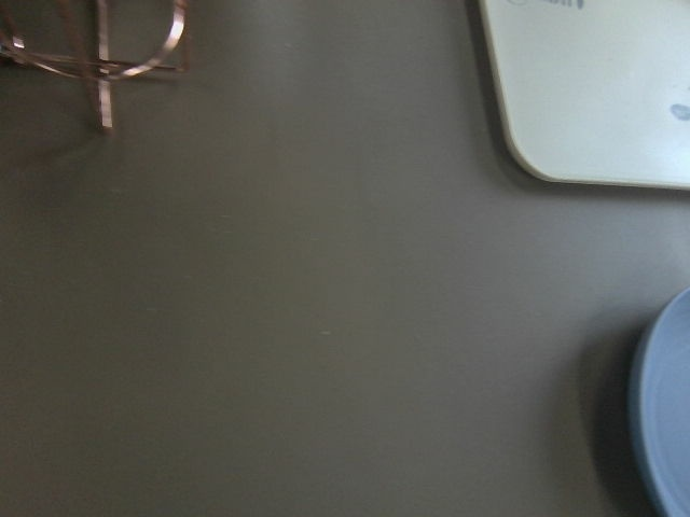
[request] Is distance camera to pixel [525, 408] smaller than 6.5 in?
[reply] no
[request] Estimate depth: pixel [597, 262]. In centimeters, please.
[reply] ~38.5 cm
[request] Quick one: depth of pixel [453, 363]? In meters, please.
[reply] ~0.332 m
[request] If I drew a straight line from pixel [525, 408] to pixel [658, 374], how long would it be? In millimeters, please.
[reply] ~102 mm
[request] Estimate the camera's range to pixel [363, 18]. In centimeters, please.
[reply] ~38.9 cm
